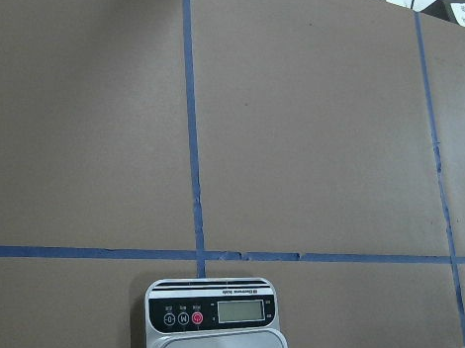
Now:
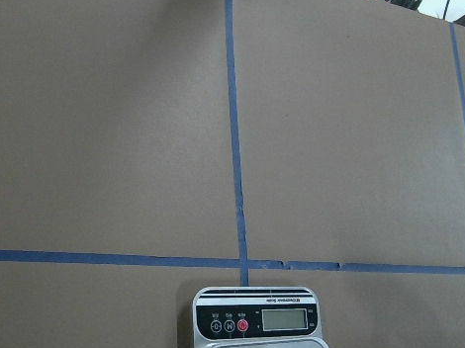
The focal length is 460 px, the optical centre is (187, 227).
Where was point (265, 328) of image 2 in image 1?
[221, 320]
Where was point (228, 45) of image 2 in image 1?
[185, 33]
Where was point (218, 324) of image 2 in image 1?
[171, 317]
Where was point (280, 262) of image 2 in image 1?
[238, 253]
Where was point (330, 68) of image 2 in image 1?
[292, 57]
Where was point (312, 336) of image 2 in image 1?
[268, 327]
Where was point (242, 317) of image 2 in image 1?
[197, 310]
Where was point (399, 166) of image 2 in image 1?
[361, 156]
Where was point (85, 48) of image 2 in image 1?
[33, 35]
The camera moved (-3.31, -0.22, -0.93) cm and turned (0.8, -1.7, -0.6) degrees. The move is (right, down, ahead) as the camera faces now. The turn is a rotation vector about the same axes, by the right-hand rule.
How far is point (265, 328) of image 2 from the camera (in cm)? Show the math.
In image 1: (221, 320)
Lens distortion: small
Corrected for the turn = (221, 320) rotated by (-0.8, 1.7, 0.6) degrees = (234, 327)
Shift in x = 234 - 265 = -31 px
Pixels from centre = 234 - 187 = 47 px
Depth = (focal length * move right - pixels from centre * move ahead) / shift = (460 * (-3.31) - 47 * (-0.93)) / (-31) = (-1522.6 - (-43.71)) / (-31) = -1478.89 / (-31) = 47.7 cm
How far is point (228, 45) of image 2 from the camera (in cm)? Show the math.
In image 1: (185, 33)
Lens distortion: small
Corrected for the turn = (185, 33) rotated by (-0.8, 1.7, 0.6) degrees = (201, 41)
Shift in x = 201 - 228 = -27 px
Pixels from centre = 201 - 187 = 14 px
Depth = (focal length * move right - pixels from centre * move ahead) / shift = (460 * (-3.31) - 14 * (-0.93)) / (-27) = (-1522.6 - (-13.02)) / (-27) = -1509.58 / (-27) = 55.9 cm
